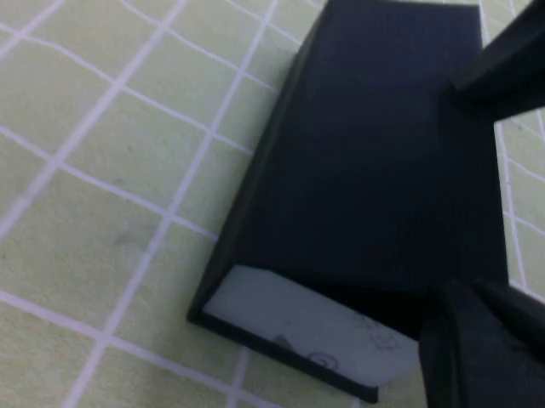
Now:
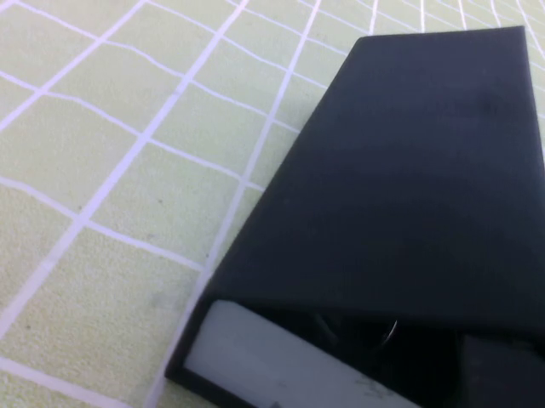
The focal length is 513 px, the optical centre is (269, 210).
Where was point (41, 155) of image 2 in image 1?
[18, 99]
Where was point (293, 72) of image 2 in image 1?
[268, 23]
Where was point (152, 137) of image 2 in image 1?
[126, 85]
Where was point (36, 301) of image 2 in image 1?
[12, 234]
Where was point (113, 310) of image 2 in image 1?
[82, 246]
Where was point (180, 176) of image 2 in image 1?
[150, 125]
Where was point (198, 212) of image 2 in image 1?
[165, 161]
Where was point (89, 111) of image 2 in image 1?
[66, 56]
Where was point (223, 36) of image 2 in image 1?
out of view
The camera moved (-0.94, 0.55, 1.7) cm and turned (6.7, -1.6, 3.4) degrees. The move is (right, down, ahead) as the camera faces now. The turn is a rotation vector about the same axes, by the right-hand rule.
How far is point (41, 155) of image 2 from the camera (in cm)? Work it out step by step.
Match in image 1: (18, 99)
Lens distortion: small
With the camera's turn undone = (18, 99) rotated by (-6.7, 1.6, -3.4) degrees = (35, 176)
Disparity in y = 176 − 155 = 21 px
Pixels from centre = 176 − 210 = -34 px
Depth = (focal length × move down − pixels from centre × move ahead) / disparity = (513 × 0.55 − (-34) × 1.7) / 21 = (282.15 − (-57.8)) / 21 = 339.95 / 21 = 16.2 cm
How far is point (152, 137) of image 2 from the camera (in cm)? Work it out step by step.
Match in image 1: (126, 85)
Lens distortion: small
With the camera's turn undone = (126, 85) rotated by (-6.7, 1.6, -3.4) degrees = (139, 156)
Disparity in y = 156 − 137 = 19 px
Pixels from centre = 156 − 210 = -54 px
Depth = (focal length × move down − pixels from centre × move ahead) / disparity = (513 × 0.55 − (-54) × 1.7) / 19 = (282.15 − (-91.8)) / 19 = 373.95 / 19 = 19.7 cm
